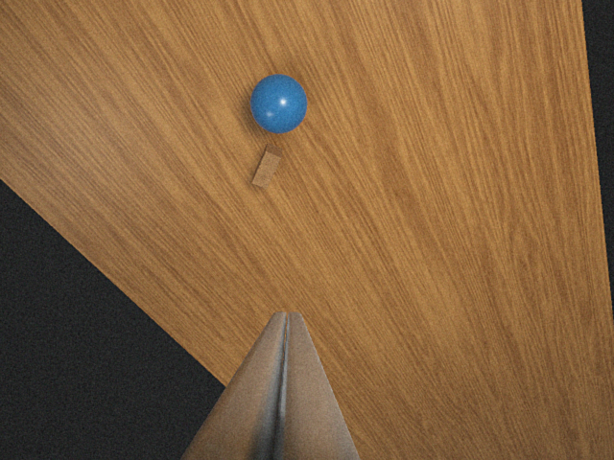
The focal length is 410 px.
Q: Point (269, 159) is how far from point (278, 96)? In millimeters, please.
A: 98
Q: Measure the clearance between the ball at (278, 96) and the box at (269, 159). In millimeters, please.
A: 32
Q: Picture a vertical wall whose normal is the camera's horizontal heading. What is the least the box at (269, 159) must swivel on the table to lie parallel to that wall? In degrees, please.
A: 65
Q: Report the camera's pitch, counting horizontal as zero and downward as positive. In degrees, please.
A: 54
